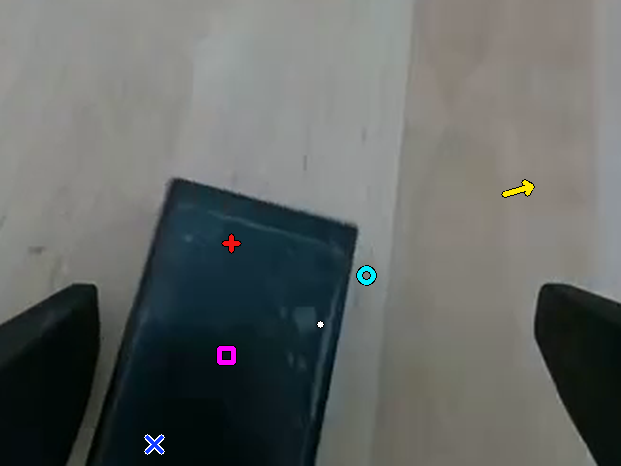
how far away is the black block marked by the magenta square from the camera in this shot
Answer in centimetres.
8.1

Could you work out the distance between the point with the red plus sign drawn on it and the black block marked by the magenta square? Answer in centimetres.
1.5

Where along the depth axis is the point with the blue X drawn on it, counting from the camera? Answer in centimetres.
7.6

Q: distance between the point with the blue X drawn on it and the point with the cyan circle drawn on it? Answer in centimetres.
4.7

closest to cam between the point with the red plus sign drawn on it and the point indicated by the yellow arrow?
point with the red plus sign drawn on it

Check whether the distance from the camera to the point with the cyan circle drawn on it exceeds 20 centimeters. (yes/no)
No.

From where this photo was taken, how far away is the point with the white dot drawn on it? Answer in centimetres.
8.5

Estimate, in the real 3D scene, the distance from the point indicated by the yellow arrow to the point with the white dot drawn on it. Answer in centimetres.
5.4

